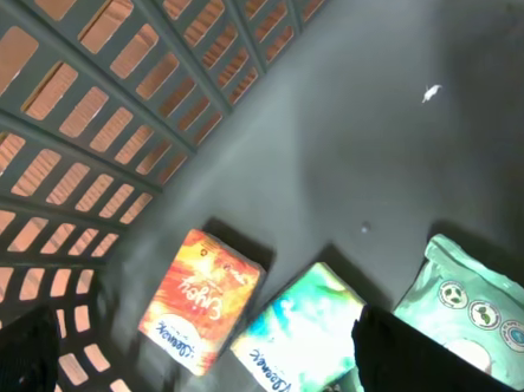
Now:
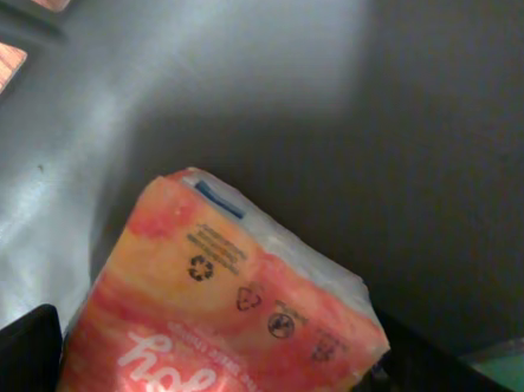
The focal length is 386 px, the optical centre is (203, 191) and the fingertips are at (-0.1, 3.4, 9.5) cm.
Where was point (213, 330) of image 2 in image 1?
[207, 272]
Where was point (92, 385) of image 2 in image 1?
[169, 298]
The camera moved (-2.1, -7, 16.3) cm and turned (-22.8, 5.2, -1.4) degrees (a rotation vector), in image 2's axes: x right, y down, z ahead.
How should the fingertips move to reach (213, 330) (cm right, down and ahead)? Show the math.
Same point in image 1: (207, 272)
Lens distortion: small
With the camera's turn undone = (207, 272) rotated by (22.8, -5.2, 1.4) degrees = (171, 116)
Shift in y = 116 - 330 = -214 px
Pixels from centre = 116 - 191 = -75 px
Depth = (focal length · move down - pixels from centre · move ahead) / shift = (386 · (-7) - (-75) · 16.3) / (-214) = (-2702 - (-1222.5)) / (-214) = -1479.5 / (-214) = 6.9 cm
Right of the camera = (x - centre x) · depth / focal length = (213 - 203) · 6.9 / 386 = 0.2 cm
Down from the camera = (y - centre y) · depth / focal length = (330 - 191) · 6.9 / 386 = 2.5 cm
Offset = (right, down, depth) - fingertips = (0.2, 2.5, 6.9) - (-0.1, 3.4, 9.5) = (0.3, -0.9, -2.6) cm
Between the fingers? no
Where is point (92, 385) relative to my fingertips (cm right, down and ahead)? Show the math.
Same point in image 1: (169, 298)
Lens distortion: small
With the camera's turn undone = (169, 298) rotated by (22.8, -5.2, 1.4) degrees = (134, 140)
Shift in y = 140 - 385 = -245 px
Pixels from centre = 140 - 191 = -51 px
Depth = (focal length · move down - pixels from centre · move ahead) / shift = (386 · (-7) - (-51) · 16.3) / (-245) = (-2702 - (-831.3)) / (-245) = -1870.7 / (-245) = 7.6 cm
Right of the camera = (x - centre x) · depth / focal length = (92 - 203) · 7.6 / 386 = -2.2 cm
Down from the camera = (y - centre y) · depth / focal length = (385 - 191) · 7.6 / 386 = 3.8 cm
Offset = (right, down, depth) - fingertips = (-2.2, 3.8, 7.6) - (-0.1, 3.4, 9.5) = (-2.1, 0.4, -1.9) cm
Between the fingers? maybe
